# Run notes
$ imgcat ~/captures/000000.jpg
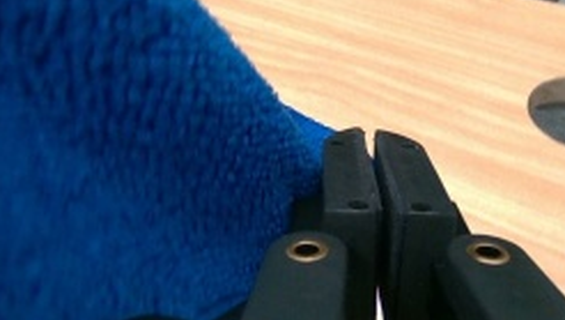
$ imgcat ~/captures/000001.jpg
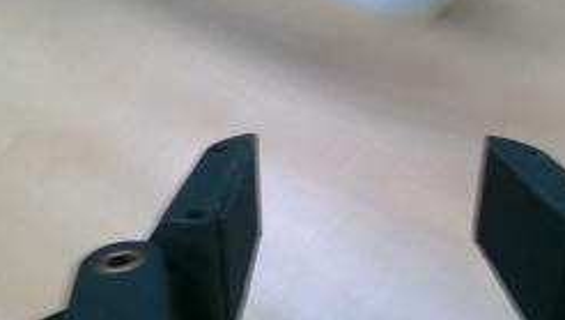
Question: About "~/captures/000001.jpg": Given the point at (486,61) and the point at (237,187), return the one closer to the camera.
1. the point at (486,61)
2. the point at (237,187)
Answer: 2

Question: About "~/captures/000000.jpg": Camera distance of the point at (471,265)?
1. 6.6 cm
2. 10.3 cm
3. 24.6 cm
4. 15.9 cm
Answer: 1

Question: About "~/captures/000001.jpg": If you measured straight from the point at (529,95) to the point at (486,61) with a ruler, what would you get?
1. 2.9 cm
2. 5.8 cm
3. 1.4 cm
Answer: 1

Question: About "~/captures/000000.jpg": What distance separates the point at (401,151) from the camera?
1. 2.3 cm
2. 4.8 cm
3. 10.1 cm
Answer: 3

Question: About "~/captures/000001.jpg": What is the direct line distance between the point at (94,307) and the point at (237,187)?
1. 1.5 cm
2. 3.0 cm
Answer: 2

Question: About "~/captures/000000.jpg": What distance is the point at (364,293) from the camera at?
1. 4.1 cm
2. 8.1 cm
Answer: 2

